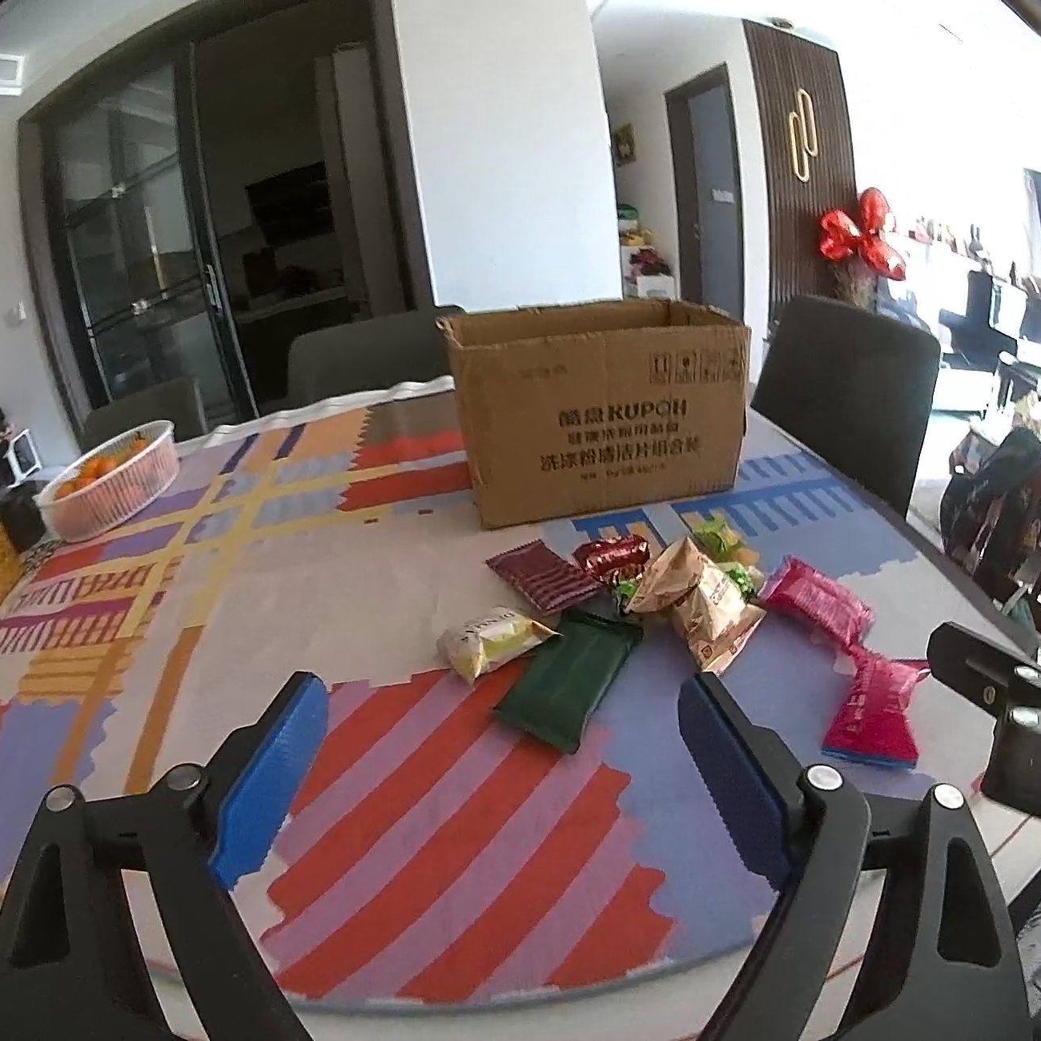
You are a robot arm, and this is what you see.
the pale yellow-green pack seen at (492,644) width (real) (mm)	29
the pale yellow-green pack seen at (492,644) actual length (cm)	5.5
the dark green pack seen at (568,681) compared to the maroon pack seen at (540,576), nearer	dark green pack
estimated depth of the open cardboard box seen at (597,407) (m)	0.348
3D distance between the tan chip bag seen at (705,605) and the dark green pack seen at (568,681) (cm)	8.6
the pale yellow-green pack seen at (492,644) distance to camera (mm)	271
